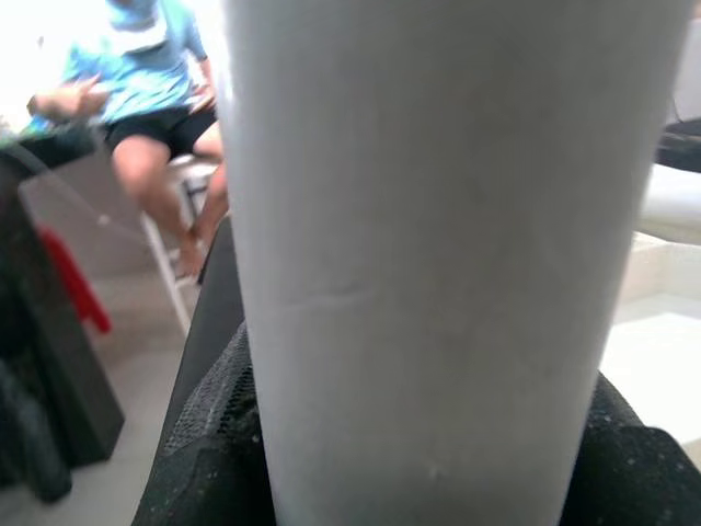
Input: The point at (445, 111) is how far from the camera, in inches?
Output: 1.7 inches from the camera.
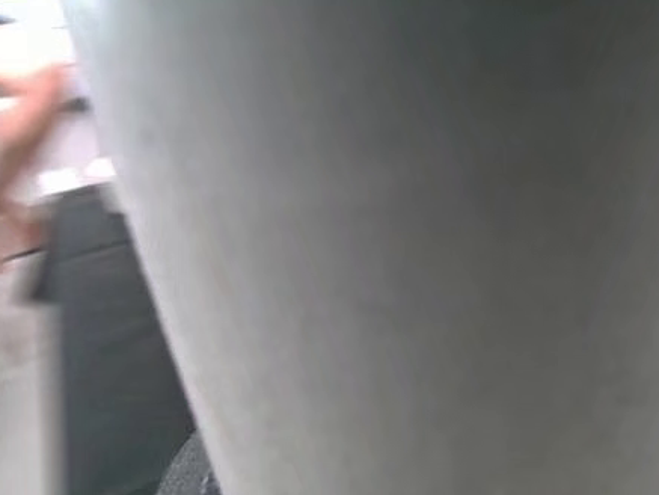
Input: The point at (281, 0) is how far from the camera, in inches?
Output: 1.6 inches from the camera.
